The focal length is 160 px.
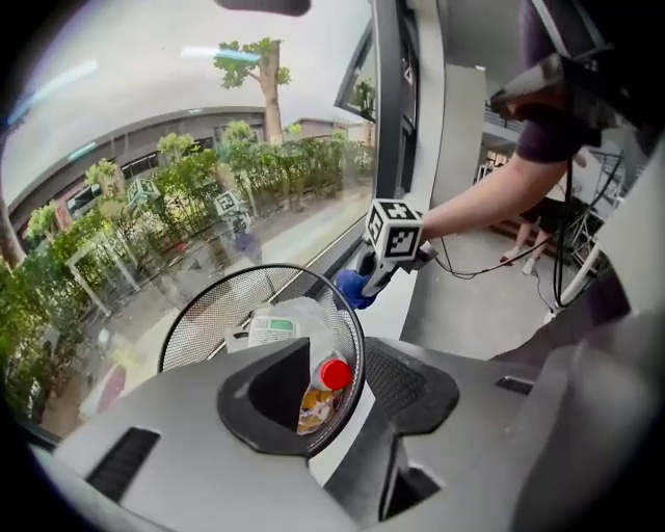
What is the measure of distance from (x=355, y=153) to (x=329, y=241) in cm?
45.4

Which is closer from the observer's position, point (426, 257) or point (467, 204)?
point (467, 204)

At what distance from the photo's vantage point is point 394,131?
63.7 cm

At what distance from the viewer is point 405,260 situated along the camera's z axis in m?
0.264

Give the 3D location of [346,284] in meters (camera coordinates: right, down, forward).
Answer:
(0.025, 0.042, 0.340)

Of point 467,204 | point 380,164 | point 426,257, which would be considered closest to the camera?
point 467,204

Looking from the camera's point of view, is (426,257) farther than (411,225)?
Yes

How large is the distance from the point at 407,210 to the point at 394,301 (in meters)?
0.313

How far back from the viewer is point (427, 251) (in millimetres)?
287

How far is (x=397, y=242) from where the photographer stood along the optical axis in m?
0.222

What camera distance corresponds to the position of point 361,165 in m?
0.726

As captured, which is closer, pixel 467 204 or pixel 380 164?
pixel 467 204

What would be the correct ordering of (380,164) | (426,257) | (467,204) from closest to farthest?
(467,204) < (426,257) < (380,164)

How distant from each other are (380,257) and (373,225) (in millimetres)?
52

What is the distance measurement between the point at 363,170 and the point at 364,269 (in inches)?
25.85

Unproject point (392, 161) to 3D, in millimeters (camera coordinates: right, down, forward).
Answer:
(312, -567, 741)

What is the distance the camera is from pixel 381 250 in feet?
0.750

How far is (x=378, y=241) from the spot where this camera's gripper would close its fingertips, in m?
0.162

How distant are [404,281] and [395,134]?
0.748 meters

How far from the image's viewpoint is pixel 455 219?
0.223 metres

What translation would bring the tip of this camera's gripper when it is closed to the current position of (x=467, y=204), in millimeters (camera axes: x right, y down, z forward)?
(210, -154, 95)

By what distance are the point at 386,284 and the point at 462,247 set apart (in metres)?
1.567

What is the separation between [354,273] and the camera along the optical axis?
354mm

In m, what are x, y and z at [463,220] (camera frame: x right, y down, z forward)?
(0.218, -0.075, 0.217)

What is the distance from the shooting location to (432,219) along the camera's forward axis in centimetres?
24.4
